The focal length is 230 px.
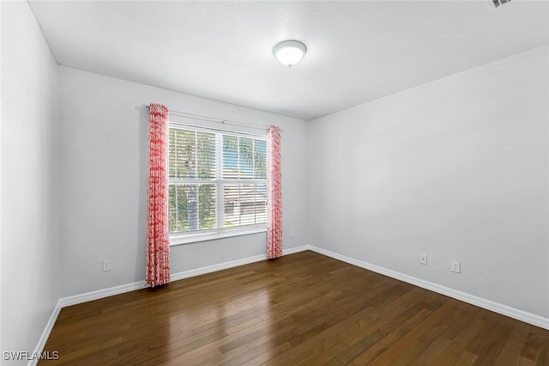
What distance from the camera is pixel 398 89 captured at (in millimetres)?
3174

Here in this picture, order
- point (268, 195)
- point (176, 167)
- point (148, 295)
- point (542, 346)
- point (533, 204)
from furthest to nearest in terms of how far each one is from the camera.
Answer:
point (268, 195), point (176, 167), point (148, 295), point (533, 204), point (542, 346)

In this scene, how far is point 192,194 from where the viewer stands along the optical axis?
11.2ft

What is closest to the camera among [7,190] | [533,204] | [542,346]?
[7,190]

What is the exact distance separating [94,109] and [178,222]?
167 cm

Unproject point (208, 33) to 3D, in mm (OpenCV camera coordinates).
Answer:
(-562, -1266, 1984)

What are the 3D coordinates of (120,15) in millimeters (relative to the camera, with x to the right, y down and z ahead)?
(-1173, -1271, 1787)

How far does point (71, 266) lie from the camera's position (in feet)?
8.32

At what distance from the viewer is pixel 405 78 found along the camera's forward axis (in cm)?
284

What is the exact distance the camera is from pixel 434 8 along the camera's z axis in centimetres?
172

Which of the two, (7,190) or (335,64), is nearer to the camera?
(7,190)

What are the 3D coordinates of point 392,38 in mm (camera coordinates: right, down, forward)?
(1038, -1272, 2064)

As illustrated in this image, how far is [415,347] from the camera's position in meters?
1.88

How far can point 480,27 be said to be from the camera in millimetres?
1925

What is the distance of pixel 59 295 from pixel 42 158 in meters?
1.49

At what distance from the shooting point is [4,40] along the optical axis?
1328 mm

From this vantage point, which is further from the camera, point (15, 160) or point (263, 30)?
point (263, 30)

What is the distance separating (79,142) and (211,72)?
1.65 meters

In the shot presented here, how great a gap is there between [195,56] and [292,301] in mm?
2780

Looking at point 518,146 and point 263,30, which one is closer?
point 263,30

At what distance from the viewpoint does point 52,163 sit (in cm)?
232

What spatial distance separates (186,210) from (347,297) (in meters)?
2.39

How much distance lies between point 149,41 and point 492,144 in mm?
3516
